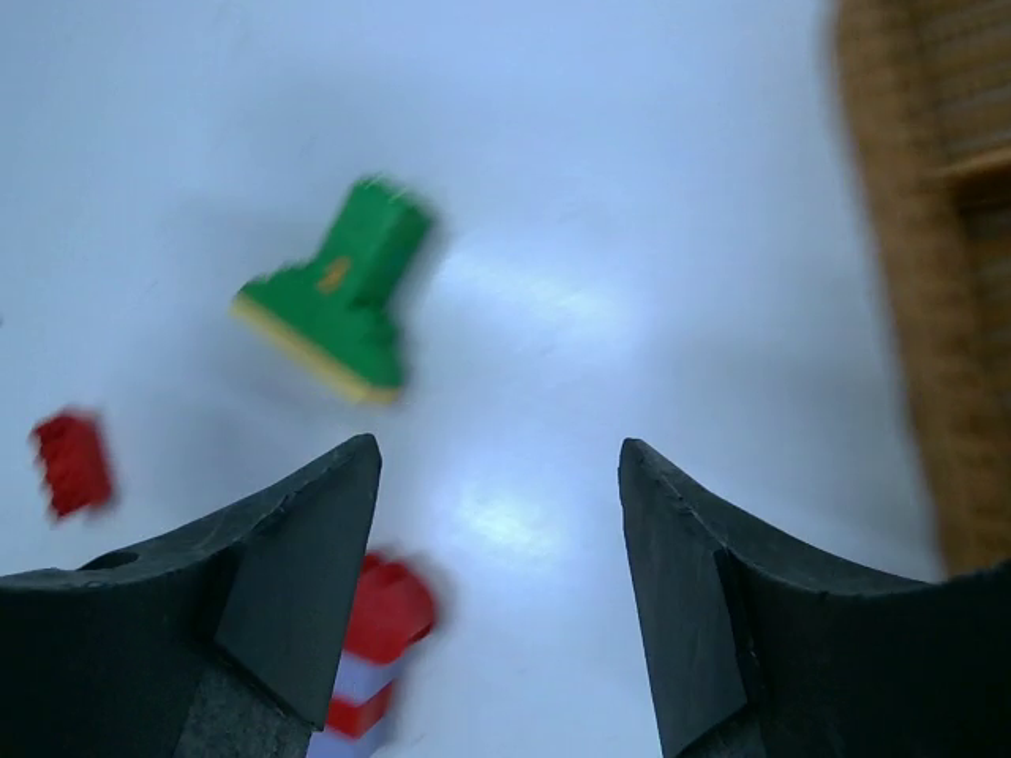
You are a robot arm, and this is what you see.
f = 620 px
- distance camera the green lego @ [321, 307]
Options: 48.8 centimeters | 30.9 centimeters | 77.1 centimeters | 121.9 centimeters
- 30.9 centimeters
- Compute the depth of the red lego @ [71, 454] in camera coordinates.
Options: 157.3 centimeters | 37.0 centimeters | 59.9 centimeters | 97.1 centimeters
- 37.0 centimeters
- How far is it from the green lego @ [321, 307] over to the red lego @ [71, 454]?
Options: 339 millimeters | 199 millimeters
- 199 millimeters
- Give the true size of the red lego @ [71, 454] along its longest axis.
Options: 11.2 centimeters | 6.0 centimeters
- 6.0 centimeters
